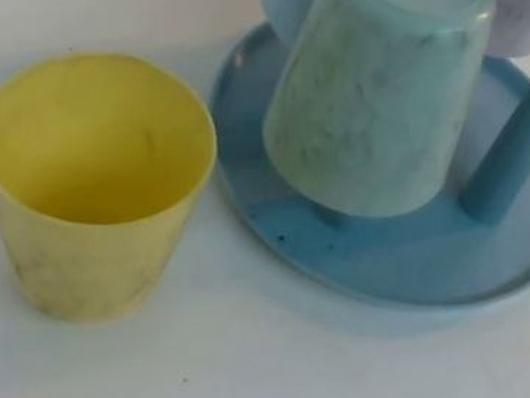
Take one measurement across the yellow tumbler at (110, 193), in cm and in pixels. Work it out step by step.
True size: about 10.2 cm
Endpoints: (74, 55), (139, 302)
Size in pixels = sqrt((139 - 74)^2 + (302 - 55)^2) = 255 px
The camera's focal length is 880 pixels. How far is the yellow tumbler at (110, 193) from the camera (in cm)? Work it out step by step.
Depth = focal length * true size / size in pixels = 880 * 10.2 / 255 = 35.2 cm
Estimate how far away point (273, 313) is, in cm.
38.2
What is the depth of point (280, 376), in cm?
36.4
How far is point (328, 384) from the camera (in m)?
0.37
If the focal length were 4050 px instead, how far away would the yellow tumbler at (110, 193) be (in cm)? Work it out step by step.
Depth = focal length * true size / size in pixels = 4050 * 10.2 / 255 = 162.0 cm
